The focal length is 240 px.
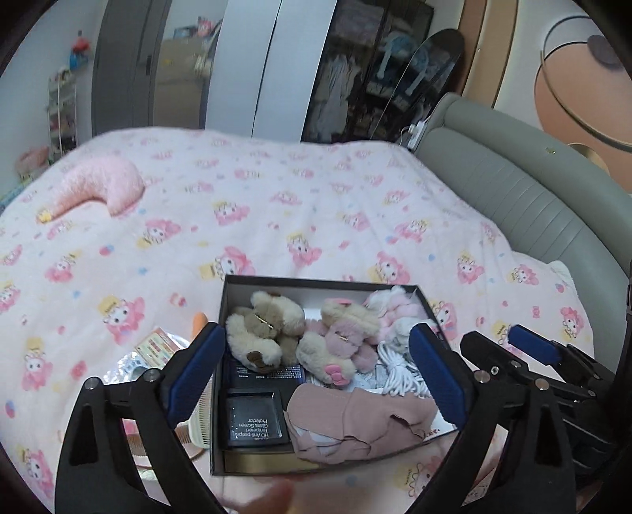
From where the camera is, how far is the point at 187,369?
6.9cm

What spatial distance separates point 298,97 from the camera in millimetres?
1521

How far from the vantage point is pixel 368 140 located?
184.7 centimetres

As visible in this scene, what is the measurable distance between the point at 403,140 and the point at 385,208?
34.59 inches

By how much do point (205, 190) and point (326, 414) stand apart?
58.1 cm

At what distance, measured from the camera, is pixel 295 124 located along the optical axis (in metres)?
1.661

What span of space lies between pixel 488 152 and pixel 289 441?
3.981 feet

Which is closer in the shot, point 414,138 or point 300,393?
point 300,393

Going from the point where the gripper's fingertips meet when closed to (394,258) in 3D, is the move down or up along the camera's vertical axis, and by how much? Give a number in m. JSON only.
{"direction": "up", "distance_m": 0.032}

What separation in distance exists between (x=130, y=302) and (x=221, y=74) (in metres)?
1.752

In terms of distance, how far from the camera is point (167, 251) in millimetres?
404

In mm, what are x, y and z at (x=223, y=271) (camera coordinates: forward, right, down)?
(404, -158, 24)

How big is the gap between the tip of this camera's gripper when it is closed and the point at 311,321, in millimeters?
202

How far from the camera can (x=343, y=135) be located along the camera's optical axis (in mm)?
1800

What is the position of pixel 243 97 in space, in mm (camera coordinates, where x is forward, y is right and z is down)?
(1451, -522, -1182)

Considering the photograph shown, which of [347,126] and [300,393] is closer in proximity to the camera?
[300,393]

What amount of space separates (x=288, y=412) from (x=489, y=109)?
141.7 centimetres

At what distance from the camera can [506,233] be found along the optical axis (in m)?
0.658

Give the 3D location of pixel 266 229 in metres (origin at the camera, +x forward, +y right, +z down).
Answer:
(0.525, -0.105, -0.063)

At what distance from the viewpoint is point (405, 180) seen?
2.616 ft

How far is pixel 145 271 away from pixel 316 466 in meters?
0.400

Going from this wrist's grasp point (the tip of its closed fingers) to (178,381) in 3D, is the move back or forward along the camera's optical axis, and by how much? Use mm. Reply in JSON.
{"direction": "back", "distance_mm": 68}

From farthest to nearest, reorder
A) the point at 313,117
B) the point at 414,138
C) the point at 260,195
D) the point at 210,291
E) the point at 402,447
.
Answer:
the point at 313,117 > the point at 414,138 > the point at 260,195 > the point at 210,291 > the point at 402,447

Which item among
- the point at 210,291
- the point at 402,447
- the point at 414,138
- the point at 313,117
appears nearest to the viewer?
the point at 402,447

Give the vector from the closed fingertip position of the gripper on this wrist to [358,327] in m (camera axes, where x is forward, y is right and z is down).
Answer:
(0.155, 0.055, 0.050)

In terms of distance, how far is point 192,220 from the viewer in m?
0.481
